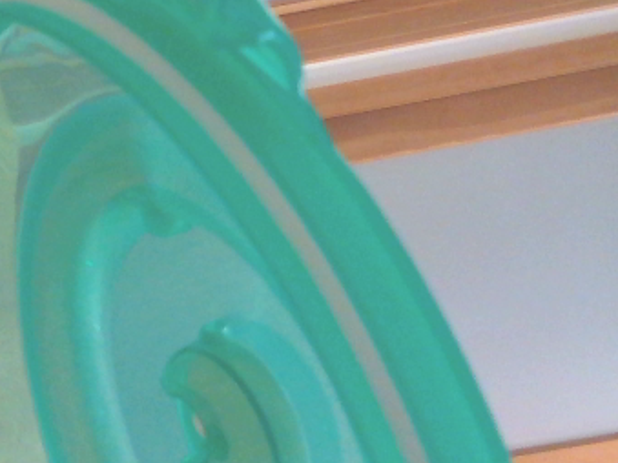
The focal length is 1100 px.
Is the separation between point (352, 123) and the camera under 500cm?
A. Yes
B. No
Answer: A
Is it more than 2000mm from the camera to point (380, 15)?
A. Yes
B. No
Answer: A
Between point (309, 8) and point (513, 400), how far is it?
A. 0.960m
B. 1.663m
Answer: A
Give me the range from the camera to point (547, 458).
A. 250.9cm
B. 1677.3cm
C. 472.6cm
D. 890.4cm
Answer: A
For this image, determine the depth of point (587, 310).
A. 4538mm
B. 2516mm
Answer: B
